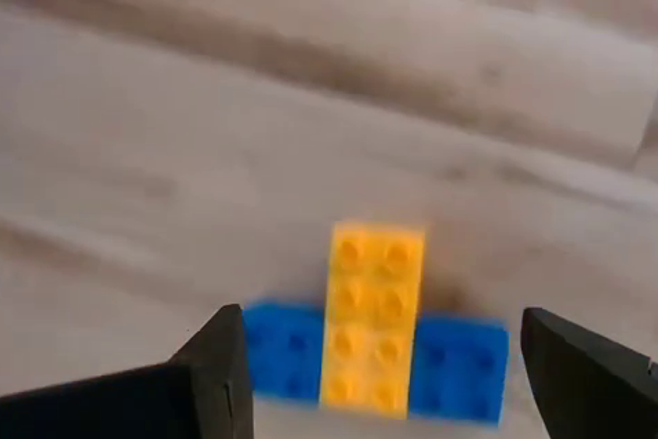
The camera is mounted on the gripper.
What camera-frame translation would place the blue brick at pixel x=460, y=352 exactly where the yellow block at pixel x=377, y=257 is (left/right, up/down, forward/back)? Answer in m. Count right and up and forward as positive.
[-0.027, +0.032, -0.010]

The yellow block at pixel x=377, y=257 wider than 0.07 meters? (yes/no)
no

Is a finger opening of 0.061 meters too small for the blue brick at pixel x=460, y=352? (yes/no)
no

